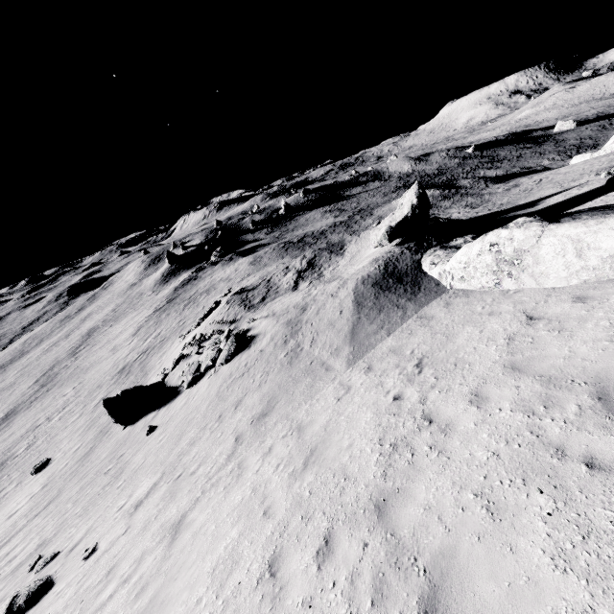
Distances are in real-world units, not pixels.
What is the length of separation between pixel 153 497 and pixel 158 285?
64012mm

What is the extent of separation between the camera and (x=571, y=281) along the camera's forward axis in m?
8.68

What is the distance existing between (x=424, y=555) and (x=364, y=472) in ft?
7.00

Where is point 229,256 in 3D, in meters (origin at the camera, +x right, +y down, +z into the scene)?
(-15.79, -10.29, 62.75)

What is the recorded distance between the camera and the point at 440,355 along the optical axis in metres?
8.78

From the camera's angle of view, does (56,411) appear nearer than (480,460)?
No

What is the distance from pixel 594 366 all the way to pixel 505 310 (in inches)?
151

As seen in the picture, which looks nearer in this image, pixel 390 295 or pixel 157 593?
pixel 157 593

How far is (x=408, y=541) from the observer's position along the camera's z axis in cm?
456

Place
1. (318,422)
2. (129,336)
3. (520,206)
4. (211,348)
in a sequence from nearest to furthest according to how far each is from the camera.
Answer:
(318,422)
(211,348)
(520,206)
(129,336)

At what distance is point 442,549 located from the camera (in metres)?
4.21

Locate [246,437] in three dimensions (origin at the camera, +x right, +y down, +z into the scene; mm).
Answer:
(-2115, 4546, 10656)

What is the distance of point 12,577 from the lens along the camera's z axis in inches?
453

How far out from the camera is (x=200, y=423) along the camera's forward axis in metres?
13.7

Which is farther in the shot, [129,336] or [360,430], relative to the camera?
[129,336]

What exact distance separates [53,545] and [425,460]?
15032mm

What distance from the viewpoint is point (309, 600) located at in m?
4.58

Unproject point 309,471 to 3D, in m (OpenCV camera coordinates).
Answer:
(0.06, 3.93, 7.34)

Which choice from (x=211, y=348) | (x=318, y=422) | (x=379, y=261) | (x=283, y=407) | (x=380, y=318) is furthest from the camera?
(x=211, y=348)

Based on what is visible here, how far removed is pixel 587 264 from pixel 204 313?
27.9m

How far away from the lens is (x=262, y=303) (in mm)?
24734

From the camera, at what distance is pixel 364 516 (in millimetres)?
5375

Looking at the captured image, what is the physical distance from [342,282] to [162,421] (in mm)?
12492
